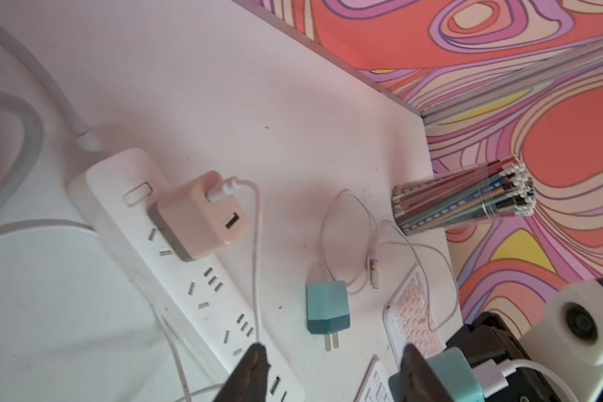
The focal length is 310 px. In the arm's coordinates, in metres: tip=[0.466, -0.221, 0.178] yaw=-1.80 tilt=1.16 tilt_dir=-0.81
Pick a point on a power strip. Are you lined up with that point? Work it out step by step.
Power strip: pixel (191, 289)
Going straight down, the gripper lands at: (121, 345)
Gap right in the picture ≈ 0.024 m
Gap up in the picture ≈ 0.030 m
Picture right, in the arm's axes = (cos(yaw), sin(yaw)) = (cos(-1.80), sin(-1.80)) = (-0.227, -0.974)
Picture up, in the arm's axes = (-sin(yaw), cos(yaw)) = (0.974, -0.227)
Move = gap right × picture right + gap up × picture up = 0.024 × (-0.227, -0.974) + 0.030 × (0.974, -0.227) = (0.024, -0.030) m
New position = tip + move = (0.466, -0.221) + (0.024, -0.030) = (0.490, -0.251) m
Length of the move = √(0.024² + (-0.030)²) = 0.038 m
Lined up (within 0.02 m)? 0.038 ≥ 0.02, so no
